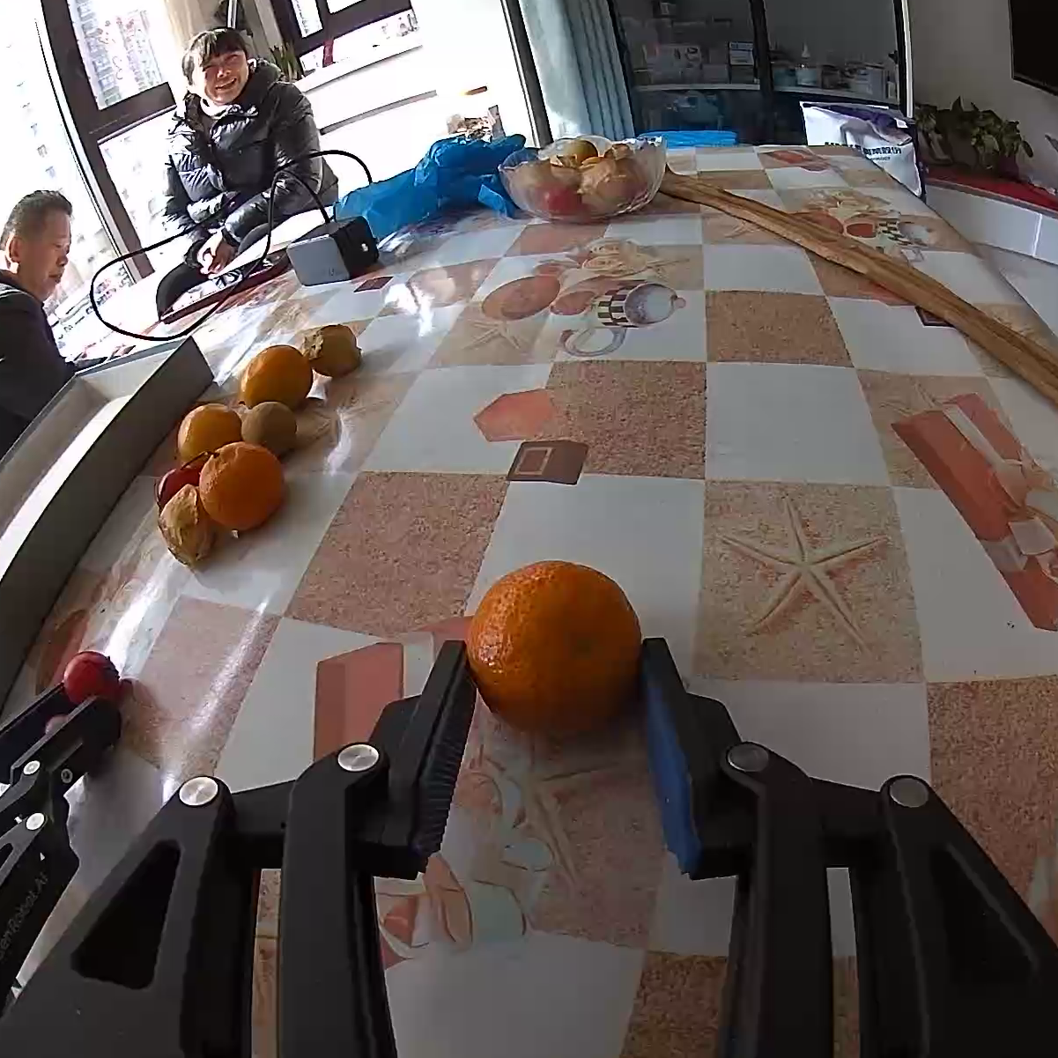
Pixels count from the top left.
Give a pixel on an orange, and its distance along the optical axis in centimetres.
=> <554, 647>, 10.2 cm
